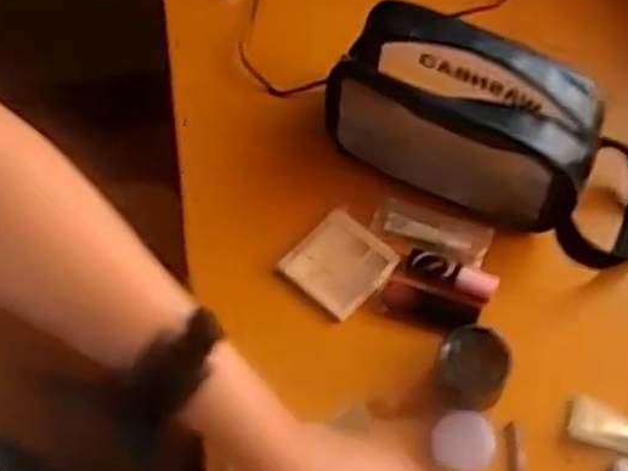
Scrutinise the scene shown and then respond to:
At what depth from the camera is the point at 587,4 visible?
0.835 metres

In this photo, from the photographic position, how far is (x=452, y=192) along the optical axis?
0.733 meters

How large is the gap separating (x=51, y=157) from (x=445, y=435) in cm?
34.5

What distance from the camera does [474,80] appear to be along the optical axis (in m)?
0.740

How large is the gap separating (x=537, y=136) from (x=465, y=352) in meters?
0.165

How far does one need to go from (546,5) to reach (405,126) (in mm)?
259

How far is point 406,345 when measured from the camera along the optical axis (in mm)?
707

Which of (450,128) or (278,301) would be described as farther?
(278,301)

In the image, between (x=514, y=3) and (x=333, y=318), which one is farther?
(x=514, y=3)

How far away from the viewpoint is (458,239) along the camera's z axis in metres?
0.726

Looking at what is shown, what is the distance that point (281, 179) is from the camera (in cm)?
77.6

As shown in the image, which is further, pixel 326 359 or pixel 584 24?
pixel 584 24

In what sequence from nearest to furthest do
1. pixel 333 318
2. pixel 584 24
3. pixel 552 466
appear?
pixel 552 466
pixel 333 318
pixel 584 24

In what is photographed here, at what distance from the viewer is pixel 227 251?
0.760 meters

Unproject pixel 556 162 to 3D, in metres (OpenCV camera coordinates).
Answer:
(0.177, -0.054, 0.645)

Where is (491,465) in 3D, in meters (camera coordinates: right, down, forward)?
(0.127, 0.165, 0.642)

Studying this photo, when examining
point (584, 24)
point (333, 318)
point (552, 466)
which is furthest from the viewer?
point (584, 24)

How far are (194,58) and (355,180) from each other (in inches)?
7.89

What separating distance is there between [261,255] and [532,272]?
22.5cm

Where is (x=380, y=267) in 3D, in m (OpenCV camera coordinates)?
(0.054, 0.026, 0.721)

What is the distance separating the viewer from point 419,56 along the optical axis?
2.469 ft

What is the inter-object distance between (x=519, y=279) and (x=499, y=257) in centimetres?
2.5

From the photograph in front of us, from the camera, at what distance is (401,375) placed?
0.712m
